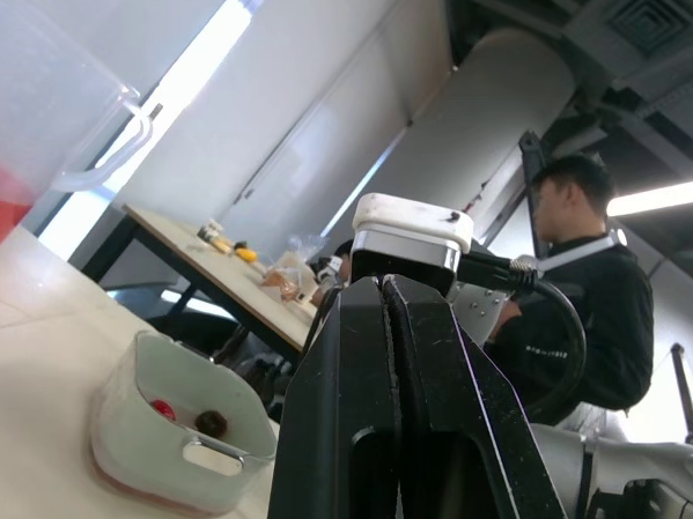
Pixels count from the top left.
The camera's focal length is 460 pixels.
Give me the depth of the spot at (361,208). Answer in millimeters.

Approximately 163 mm.

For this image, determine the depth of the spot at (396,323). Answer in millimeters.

Approximately 73 mm.

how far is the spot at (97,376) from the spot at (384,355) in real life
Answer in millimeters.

Approximately 483 mm.

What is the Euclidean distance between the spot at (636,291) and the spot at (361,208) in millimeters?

Approximately 1000 mm.

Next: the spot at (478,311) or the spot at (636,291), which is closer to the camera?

The spot at (478,311).

